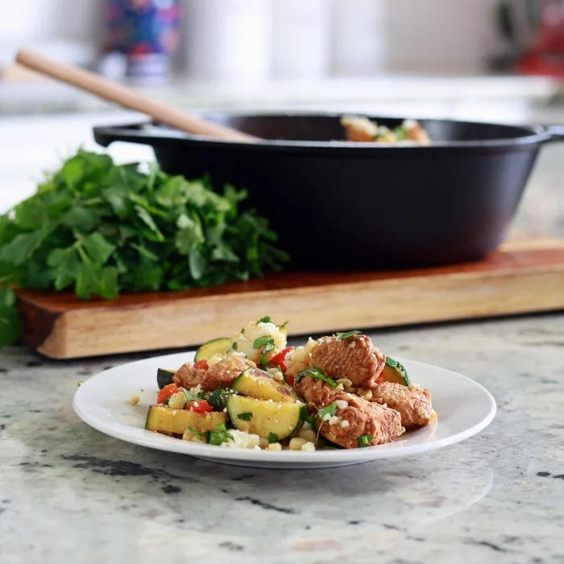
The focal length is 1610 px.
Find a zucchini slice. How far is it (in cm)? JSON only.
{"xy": [181, 420], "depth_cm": 78.9}
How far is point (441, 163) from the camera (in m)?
1.131
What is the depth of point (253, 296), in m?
1.072
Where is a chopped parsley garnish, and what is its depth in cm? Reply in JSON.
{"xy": [317, 375], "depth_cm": 79.9}
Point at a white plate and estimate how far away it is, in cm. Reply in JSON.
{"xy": [140, 381], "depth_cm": 87.3}
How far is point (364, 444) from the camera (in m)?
0.764
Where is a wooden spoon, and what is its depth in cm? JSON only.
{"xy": [126, 97], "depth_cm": 123.8}
